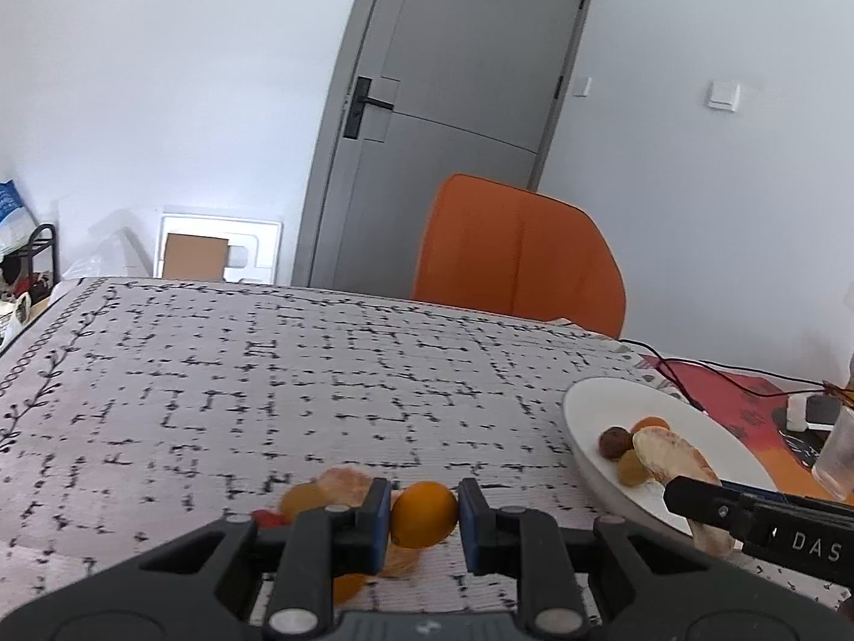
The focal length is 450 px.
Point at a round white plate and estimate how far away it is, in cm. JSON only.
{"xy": [595, 405], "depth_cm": 34.9}
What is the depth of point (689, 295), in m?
1.009
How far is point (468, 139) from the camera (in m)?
1.528
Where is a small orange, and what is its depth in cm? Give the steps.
Location: (426, 509)
Endpoints: (424, 481), (424, 548)
Apparent span = 548 - 481 = 67 px
Physical span: about 2.1 cm
Distance from the camera = focal length * physical span / apparent span = 450 * 2.1 / 67 = 14.1 cm
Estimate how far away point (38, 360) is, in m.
0.245
